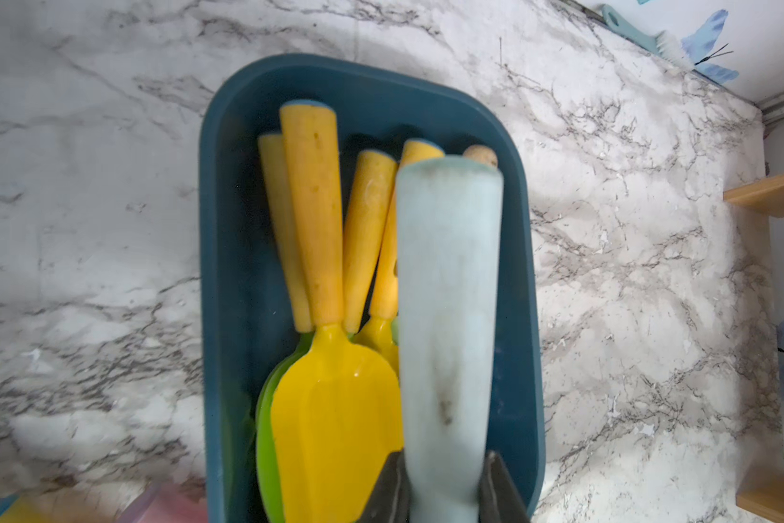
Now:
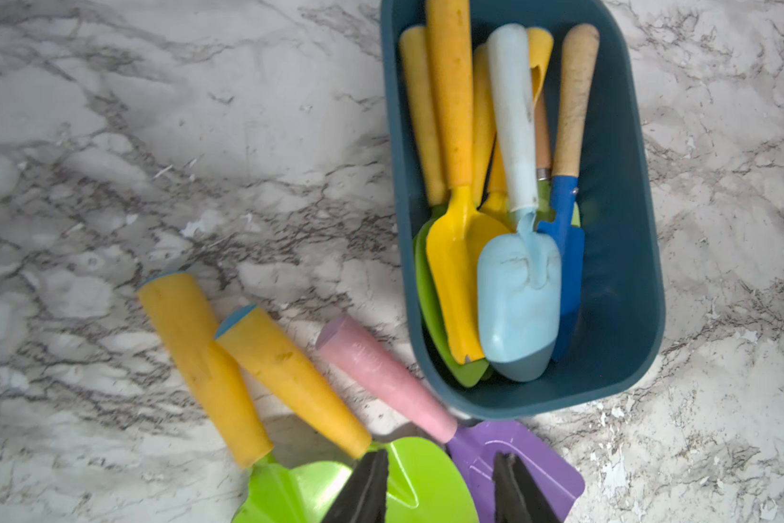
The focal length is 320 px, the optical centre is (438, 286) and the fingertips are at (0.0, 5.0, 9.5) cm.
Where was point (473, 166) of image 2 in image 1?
[345, 297]
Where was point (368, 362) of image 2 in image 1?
out of view
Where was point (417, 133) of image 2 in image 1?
[280, 252]
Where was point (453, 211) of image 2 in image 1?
[318, 350]
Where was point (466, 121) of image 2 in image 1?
[330, 254]
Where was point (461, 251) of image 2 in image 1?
[327, 396]
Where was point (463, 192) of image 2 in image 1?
[329, 331]
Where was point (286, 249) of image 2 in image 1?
[92, 392]
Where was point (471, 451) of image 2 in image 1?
out of view
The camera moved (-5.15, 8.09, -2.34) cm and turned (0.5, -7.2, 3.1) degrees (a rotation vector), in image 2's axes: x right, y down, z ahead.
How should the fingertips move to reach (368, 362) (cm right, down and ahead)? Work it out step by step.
Same point in image 1: out of view, so can't triangulate
Depth ≈ 18.0 cm
Right of the camera ≈ -4.0 cm
Down from the camera ≈ 4.0 cm
Offset = (right, down, depth) - fingertips = (-4.0, 4.0, 18.0) - (0.0, 5.0, 9.5) = (-4.0, -1.0, 8.5) cm
Between the fingers? no
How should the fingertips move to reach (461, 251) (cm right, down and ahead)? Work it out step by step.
Same point in image 1: (327, 396)
Lens distortion: small
Corrected for the turn = (327, 396) rotated by (-0.5, 7.2, -3.1) degrees = (376, 400)
Shift in y = 400 - 251 = 149 px
Pixels from centre = 400 - 286 = 114 px
Depth = (focal length · move down - pixels from centre · move ahead) / shift = (320 · 8.09 - 114 · (-2.34)) / 149 = (2588.8 - (-266.76)) / 149 = 2855.56 / 149 = 19.2 cm
Right of the camera = (x - centre x) · depth / focal length = (461 - 438) · 19.2 / 320 = 1.4 cm
Down from the camera = (y - centre y) · depth / focal length = (251 - 286) · 19.2 / 320 = -2.1 cm
Offset = (right, down, depth) - fingertips = (1.4, -2.1, 19.2) - (0.0, 5.0, 9.5) = (1.4, -7.1, 9.7) cm
Between the fingers? no
